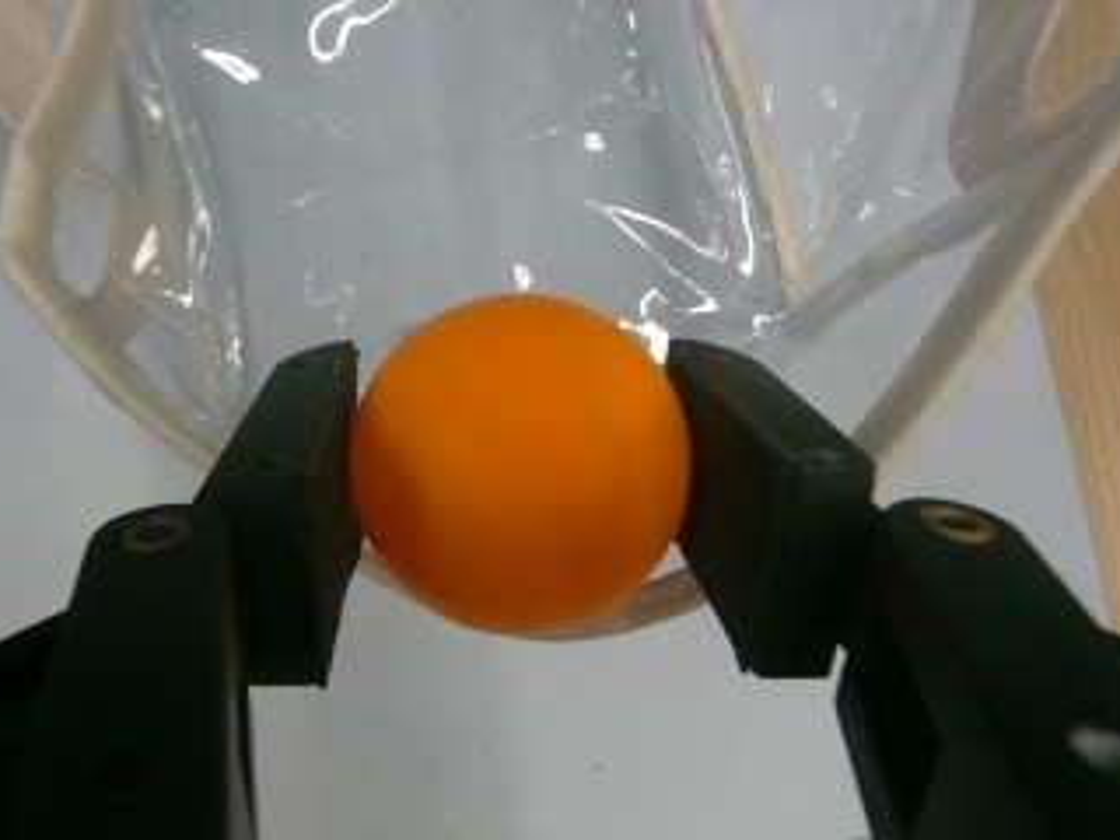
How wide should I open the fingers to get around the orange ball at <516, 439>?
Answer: around 4.2 cm
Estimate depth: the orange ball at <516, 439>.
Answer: around 8.8 cm
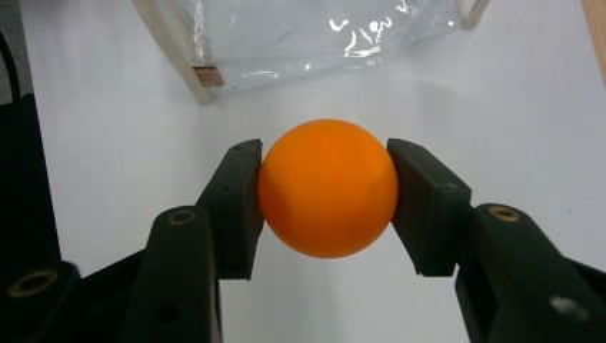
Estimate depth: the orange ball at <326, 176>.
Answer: around 8.8 cm
